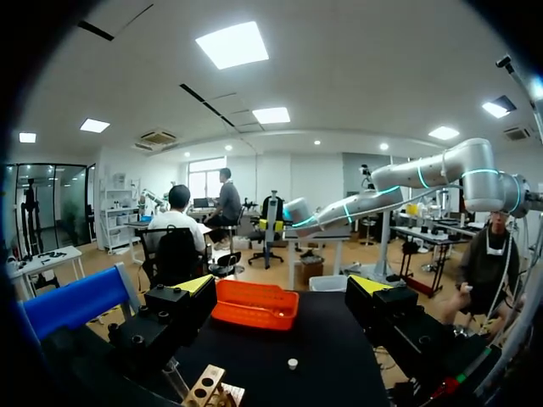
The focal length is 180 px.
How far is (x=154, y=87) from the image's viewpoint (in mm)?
1466

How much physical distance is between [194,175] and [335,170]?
15.356 ft

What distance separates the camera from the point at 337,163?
16.671ft

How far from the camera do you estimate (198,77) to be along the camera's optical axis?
5.092 ft

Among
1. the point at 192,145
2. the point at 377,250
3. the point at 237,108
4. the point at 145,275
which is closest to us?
the point at 145,275

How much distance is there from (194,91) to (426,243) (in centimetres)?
549.7

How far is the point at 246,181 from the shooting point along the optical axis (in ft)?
17.908

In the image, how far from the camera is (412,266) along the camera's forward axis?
2438mm

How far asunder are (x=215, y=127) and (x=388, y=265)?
3995 millimetres

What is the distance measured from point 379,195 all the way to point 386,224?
181.8cm

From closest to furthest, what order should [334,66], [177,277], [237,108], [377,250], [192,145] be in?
[177,277], [334,66], [237,108], [377,250], [192,145]

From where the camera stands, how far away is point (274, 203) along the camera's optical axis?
1.620 ft

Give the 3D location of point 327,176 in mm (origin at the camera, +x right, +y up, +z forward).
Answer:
(1419, 1048, 5140)

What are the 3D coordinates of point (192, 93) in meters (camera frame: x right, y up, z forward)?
(-1.203, 1.627, 1.859)

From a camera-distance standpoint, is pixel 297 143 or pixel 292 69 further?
pixel 297 143

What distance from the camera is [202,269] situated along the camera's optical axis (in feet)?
4.626

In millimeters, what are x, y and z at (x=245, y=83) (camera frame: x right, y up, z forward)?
(-443, 1664, 1864)

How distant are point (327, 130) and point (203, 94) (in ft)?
8.523

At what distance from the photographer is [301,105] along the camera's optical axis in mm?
2553

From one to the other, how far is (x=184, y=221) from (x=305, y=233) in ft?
3.421

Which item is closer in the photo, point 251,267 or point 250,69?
point 250,69

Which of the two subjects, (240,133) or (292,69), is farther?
(240,133)

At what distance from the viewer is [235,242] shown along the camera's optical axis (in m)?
3.803
